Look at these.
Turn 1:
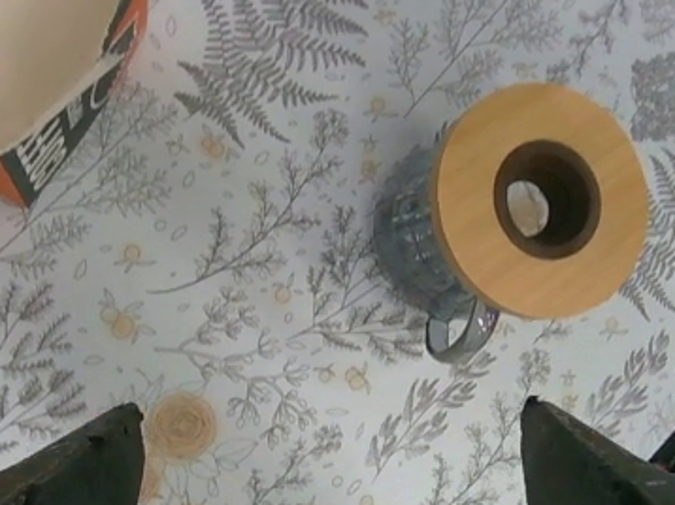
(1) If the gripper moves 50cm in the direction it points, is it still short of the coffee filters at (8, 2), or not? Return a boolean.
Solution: false
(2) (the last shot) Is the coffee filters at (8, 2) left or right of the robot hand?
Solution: left
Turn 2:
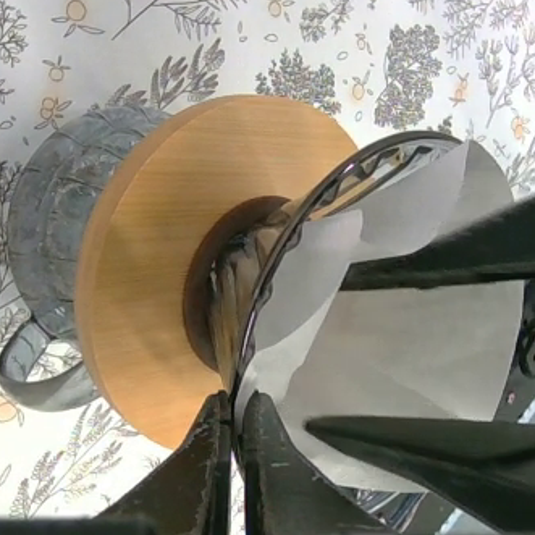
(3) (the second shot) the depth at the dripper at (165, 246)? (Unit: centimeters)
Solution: 18.0cm
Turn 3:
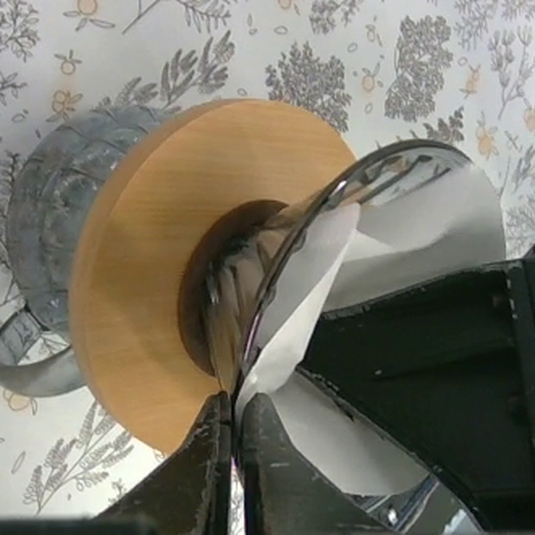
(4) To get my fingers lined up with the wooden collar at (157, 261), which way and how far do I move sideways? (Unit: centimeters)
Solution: left: 2.2cm
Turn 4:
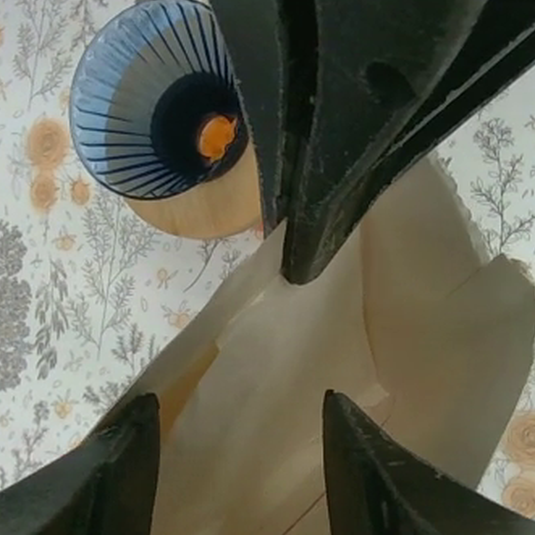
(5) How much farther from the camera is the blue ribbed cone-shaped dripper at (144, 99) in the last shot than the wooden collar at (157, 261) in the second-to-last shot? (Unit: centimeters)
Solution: 16.7cm
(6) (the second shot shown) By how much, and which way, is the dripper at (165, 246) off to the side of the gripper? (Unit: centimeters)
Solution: left: 2.1cm
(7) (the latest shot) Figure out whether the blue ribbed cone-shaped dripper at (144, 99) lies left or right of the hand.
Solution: left
